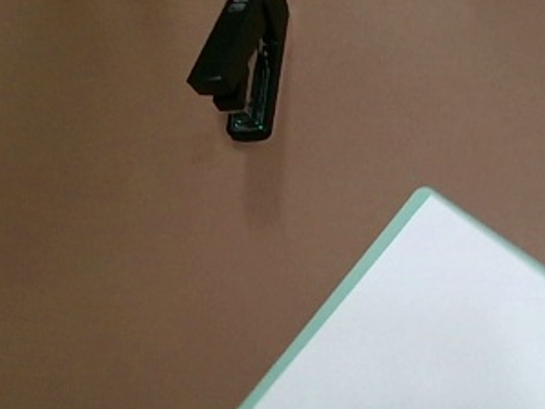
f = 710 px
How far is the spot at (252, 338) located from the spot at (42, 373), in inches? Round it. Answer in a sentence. The segment joining the spot at (252, 338) and the spot at (42, 373) has a length of 8 in.
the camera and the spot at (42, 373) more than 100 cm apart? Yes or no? No.
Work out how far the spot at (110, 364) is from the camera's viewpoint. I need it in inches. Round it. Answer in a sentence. Along the camera's viewing axis, the spot at (110, 364) is 23 in out.
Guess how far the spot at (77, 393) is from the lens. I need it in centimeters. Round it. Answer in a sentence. Relative to the camera, the spot at (77, 393) sits at a depth of 59 cm.
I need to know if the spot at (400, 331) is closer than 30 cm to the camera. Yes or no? No.
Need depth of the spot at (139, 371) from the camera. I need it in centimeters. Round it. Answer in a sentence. In camera coordinates, the spot at (139, 371) has a depth of 58 cm.
